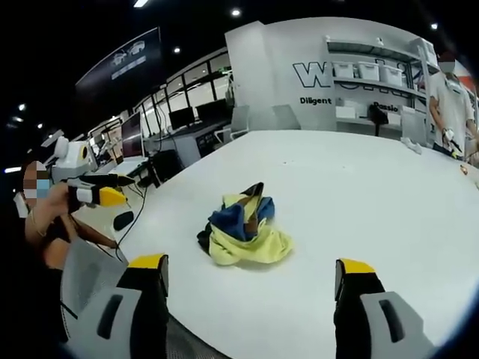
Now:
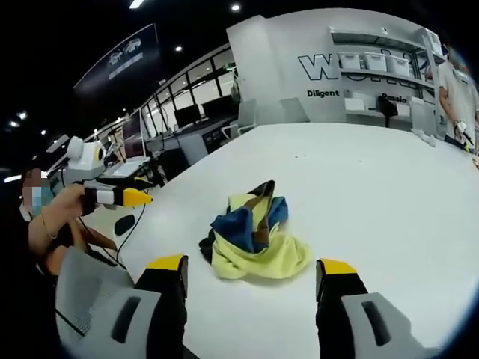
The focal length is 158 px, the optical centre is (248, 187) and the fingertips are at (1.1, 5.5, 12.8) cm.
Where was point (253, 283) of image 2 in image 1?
[244, 268]
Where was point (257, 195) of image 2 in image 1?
[248, 195]
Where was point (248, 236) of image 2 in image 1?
[240, 227]
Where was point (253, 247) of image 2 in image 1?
[245, 236]
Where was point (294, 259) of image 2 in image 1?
[279, 247]
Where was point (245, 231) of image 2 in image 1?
[237, 223]
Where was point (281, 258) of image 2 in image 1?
[268, 246]
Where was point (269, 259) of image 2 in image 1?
[258, 246]
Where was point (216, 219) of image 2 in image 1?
[213, 214]
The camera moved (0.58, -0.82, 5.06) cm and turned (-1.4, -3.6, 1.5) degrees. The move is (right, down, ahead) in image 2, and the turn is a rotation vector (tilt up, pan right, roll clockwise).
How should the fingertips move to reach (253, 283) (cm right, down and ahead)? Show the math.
Same point in image 1: (244, 268)
Lens distortion: too large to triangulate
Estimated depth ≈ 20.6 cm
Right of the camera ≈ 0.8 cm
Down from the camera ≈ 14.6 cm
Offset = (right, down, depth) - fingertips = (0.8, 14.6, 20.6) - (1.1, 5.5, 12.8) = (-0.3, 9.1, 7.8) cm
Between the fingers? no
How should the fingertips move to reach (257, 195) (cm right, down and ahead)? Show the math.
Same point in image 1: (248, 195)
Lens distortion: small
Corrected for the turn = (248, 195) rotated by (1.4, 3.6, -1.5) degrees = (258, 191)
Shift in y = 191 - 195 = -4 px, too small to triangulate
Estimated depth ≈ 32.9 cm
Right of the camera = (x - centre x) × depth / focal length = (257 - 248) × 32.9 / 158 = 1.9 cm
Down from the camera = (y - centre y) × depth / focal length = (195 - 187) × 32.9 / 158 = 1.7 cm
Offset = (right, down, depth) - fingertips = (1.9, 1.7, 32.9) - (1.1, 5.5, 12.8) = (0.8, -3.8, 20.1) cm
Between the fingers? no
